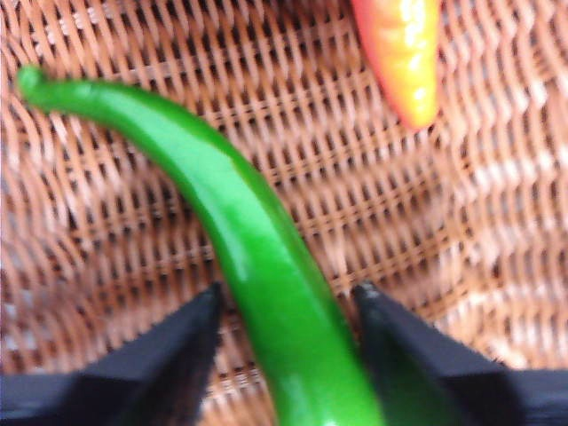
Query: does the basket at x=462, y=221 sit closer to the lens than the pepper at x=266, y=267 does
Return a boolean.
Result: false
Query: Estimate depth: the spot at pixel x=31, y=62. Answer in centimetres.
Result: 13.7
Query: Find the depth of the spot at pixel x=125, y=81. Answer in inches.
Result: 5.5
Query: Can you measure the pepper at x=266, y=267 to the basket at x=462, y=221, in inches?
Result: 3.1
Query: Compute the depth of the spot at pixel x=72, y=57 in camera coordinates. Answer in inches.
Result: 5.5
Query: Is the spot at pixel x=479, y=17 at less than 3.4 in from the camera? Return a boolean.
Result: false
